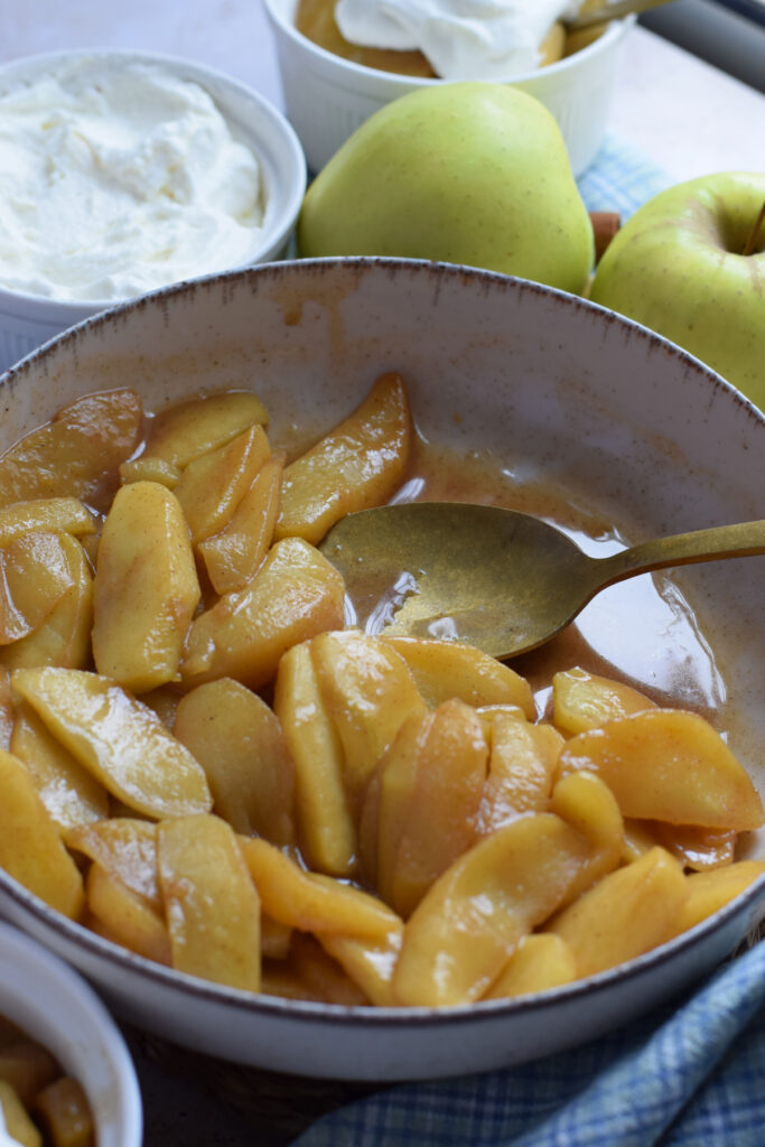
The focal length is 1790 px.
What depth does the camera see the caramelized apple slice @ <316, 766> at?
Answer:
40.3 cm
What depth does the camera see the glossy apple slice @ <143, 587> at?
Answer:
43.0 cm
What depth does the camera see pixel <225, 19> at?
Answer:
71.5 cm
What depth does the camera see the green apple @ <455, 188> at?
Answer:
50.3 cm
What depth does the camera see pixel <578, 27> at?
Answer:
58.5 cm
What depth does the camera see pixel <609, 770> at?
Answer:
40.2 cm
